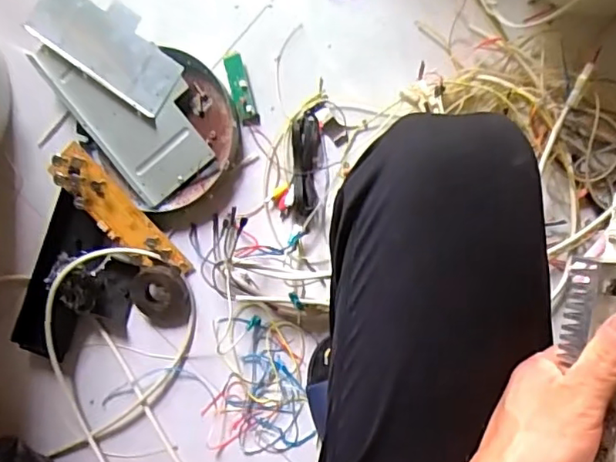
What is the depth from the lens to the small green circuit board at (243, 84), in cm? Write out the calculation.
Edge pixels: (230, 53), (250, 125)
Actual size across the view ≈ 9.3 cm
Size in the image = √((250 − 230)² + (125 − 53)²) = 75 px
Focal length ≈ 570 px
Distance from the camera = focal length × actual size ÷ size in the image = 570 × 9.3 ÷ 75 = 70.7 cm
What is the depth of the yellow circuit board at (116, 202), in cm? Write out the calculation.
Edge pixels: (60, 152), (184, 273)
Actual size across the view ≈ 21.8 cm
Size in the image = √((184 − 60)² + (273 − 152)²) = 173 px
Distance from the camera = focal length × actual size ÷ size in the image = 570 × 21.8 ÷ 173 = 71.8 cm
